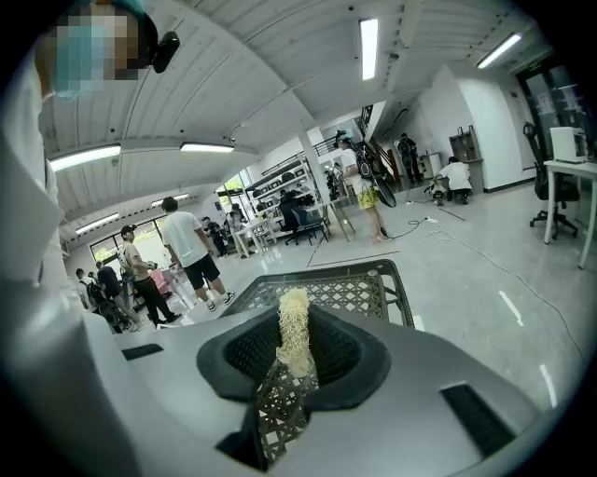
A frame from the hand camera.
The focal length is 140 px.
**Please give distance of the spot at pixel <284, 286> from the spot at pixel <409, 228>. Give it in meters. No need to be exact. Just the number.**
2.2

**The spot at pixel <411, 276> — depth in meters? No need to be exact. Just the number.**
1.0

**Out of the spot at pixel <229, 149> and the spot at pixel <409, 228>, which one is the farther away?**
spot at pixel <229, 149>

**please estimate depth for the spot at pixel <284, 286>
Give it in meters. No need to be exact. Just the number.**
0.6

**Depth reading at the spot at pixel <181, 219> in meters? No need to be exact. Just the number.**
1.5

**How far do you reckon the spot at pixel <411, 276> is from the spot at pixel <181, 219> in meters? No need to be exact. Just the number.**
2.6

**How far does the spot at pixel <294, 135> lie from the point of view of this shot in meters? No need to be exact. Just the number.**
3.3

